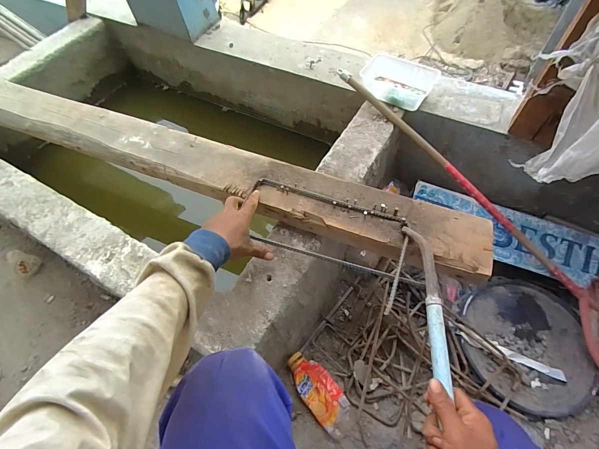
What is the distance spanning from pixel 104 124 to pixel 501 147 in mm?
921

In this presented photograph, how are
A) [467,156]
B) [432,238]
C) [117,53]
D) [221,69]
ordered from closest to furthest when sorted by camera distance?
1. [432,238]
2. [467,156]
3. [221,69]
4. [117,53]

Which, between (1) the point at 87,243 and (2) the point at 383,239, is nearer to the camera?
(2) the point at 383,239

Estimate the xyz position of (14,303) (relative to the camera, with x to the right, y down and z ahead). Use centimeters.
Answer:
(-80.0, 22.3, 91.7)

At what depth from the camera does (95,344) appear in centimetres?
29.6

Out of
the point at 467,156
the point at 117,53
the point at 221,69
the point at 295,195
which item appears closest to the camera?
the point at 295,195

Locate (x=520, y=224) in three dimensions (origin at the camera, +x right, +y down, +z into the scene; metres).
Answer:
(0.549, -0.001, 0.812)

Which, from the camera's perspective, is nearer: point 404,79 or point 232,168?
point 232,168

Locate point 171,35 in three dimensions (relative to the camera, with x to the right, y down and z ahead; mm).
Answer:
(-411, -606, 1045)

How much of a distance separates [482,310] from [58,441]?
832 mm

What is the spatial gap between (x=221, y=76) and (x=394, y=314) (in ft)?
2.962

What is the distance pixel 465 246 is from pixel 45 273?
3.661ft

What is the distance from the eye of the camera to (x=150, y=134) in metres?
0.729

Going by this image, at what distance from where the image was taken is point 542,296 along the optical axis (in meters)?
0.799

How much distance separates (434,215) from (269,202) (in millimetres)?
295

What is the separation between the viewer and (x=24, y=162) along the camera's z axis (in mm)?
1085

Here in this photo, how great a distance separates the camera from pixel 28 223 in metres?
0.700

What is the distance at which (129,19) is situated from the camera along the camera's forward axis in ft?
3.572

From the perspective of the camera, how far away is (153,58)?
117.4 centimetres

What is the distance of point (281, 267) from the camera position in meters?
0.602

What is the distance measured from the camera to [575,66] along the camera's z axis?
0.467m

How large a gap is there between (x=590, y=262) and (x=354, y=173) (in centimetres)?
60.5

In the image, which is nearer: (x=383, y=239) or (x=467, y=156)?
(x=383, y=239)
